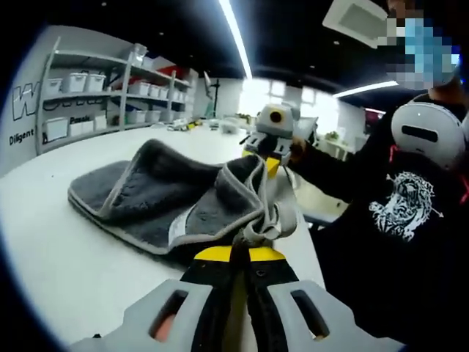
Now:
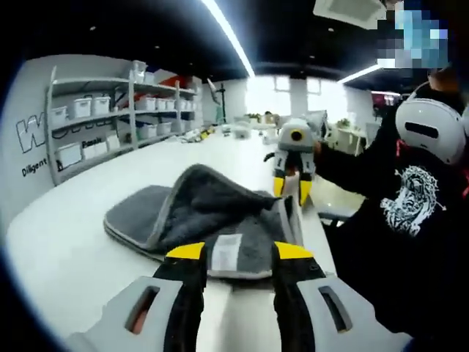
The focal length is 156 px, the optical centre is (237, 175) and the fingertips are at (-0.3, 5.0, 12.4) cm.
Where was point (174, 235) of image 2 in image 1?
[129, 205]
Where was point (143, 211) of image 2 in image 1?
[110, 181]
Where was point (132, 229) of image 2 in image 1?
[92, 197]
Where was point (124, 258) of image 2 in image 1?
[81, 228]
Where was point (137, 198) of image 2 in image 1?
[108, 170]
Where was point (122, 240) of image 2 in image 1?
[81, 208]
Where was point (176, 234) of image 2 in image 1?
[132, 204]
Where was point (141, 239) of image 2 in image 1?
[97, 207]
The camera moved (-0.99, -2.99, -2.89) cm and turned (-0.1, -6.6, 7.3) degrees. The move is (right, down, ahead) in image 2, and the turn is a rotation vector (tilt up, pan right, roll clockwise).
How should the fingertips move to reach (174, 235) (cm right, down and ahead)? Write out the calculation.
Same point in image 1: (129, 205)
Lens distortion: significant, but it mostly cancels in the depth
Corrected for the turn = (129, 205) rotated by (0.1, 6.6, -7.3) degrees = (158, 214)
Parallax in y = 214 - 235 = -21 px
Pixels from centre = 214 - 175 = 39 px
Depth = (focal length · move down - pixels from centre · move ahead) / parallax = (156 · (-2.99) - 39 · (-2.89)) / (-21) = (-466.44 - (-112.71)) / (-21) = -353.73 / (-21) = 16.8 cm
Right of the camera ≈ -7.7 cm
Down from the camera ≈ 7.1 cm
Offset = (right, down, depth) - fingertips = (-7.7, 7.1, 16.8) - (-0.3, 5.0, 12.4) = (-7.4, 2.1, 4.4) cm
Between the fingers? no
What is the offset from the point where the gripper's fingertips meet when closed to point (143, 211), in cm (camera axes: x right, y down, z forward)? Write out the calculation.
Same point in image 1: (110, 181)
Lens distortion: significant, but it mostly cancels in the depth
Corrected for the turn = (110, 181) rotated by (0.1, 6.6, -7.3) degrees = (139, 194)
Parallax in y = 194 - 211 = -17 px
Pixels from centre = 194 - 175 = 19 px
Depth = (focal length · move down - pixels from centre · move ahead) / parallax = (156 · (-2.99) - 19 · (-2.89)) / (-17) = (-466.44 - (-54.91)) / (-17) = -411.53 / (-17) = 24.2 cm
Right of the camera ≈ -17.0 cm
Down from the camera ≈ 6.5 cm
Offset = (right, down, depth) - fingertips = (-17.0, 6.5, 24.2) - (-0.3, 5.0, 12.4) = (-16.7, 1.5, 11.8) cm
Between the fingers? no
